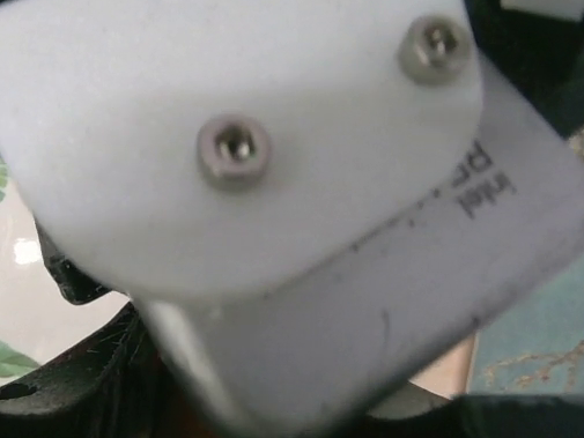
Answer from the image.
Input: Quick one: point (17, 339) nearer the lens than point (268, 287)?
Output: No.
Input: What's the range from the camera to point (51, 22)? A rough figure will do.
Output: Around 4 centimeters.
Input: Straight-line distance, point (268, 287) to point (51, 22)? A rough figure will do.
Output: Around 3 centimeters.
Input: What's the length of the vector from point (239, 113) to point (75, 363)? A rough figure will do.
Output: Around 6 centimeters.
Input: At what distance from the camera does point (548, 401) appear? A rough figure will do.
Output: Around 4 centimeters.
